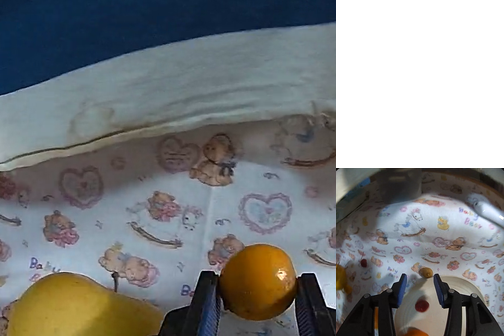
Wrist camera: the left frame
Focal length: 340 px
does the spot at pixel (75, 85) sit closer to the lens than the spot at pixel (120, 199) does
yes
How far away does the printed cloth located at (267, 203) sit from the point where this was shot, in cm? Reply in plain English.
Approximately 21.8 centimetres.
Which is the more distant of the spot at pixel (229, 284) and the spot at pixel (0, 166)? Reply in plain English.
The spot at pixel (0, 166) is more distant.
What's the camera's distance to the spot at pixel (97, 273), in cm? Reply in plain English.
Looks like 25.5 centimetres.
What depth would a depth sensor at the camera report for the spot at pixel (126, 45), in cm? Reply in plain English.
I'd say 15.4 centimetres.
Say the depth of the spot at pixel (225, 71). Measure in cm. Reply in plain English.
Roughly 15.3 centimetres.
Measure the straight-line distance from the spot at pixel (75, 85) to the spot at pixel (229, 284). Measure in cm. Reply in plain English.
It's about 12.1 centimetres.
